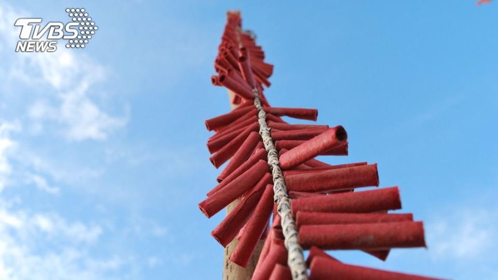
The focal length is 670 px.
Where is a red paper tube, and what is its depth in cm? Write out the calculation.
Position in the image: (362, 236)
Edge pixels: (298, 238), (423, 235)
Size in the image = sqrt((423 - 298)^2 + (238 - 235)^2) = 125 px
Actual size ≈ 4.2 cm
Depth = focal length * actual size / size in the image = 670 * 4.2 / 125 = 22.5 cm
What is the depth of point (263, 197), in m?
0.29
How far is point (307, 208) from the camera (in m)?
0.25
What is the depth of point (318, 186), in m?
0.28
